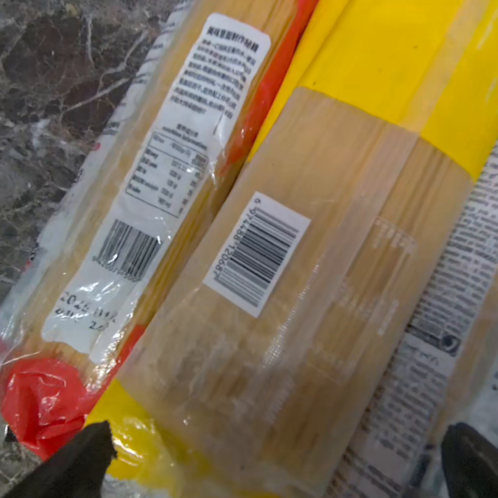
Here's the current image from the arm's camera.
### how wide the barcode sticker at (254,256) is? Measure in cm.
Probably around 2.3 centimeters.

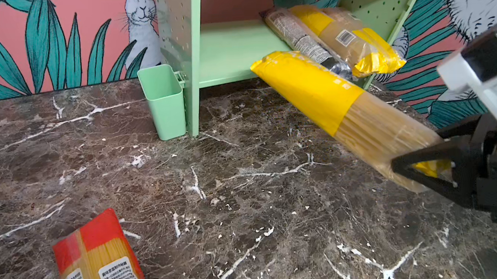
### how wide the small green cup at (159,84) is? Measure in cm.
Probably around 5.7 centimeters.

